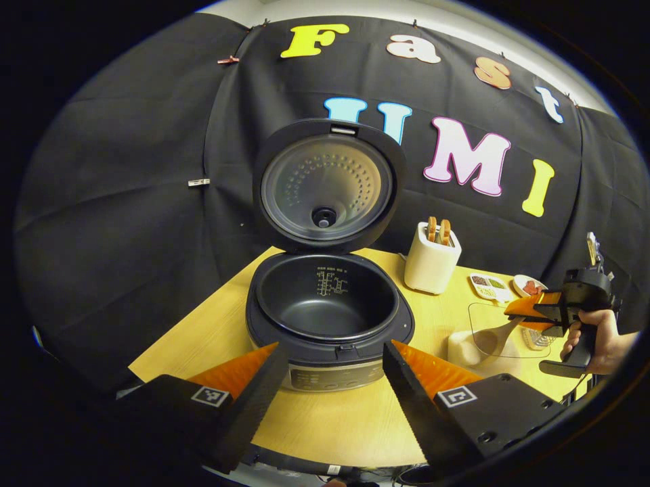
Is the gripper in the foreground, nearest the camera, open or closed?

The gripper in the foreground is open.

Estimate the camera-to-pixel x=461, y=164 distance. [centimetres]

65.9

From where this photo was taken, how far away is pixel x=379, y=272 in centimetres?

35.6

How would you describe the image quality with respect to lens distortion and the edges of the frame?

Strong fisheye distortion with dark edges

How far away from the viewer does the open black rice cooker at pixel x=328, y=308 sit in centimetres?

41.1

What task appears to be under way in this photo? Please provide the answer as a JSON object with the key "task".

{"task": "food preparation with kitchen items on a table, using hand-held grippers"}

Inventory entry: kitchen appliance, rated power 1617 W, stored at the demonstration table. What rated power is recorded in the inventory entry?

1617 W

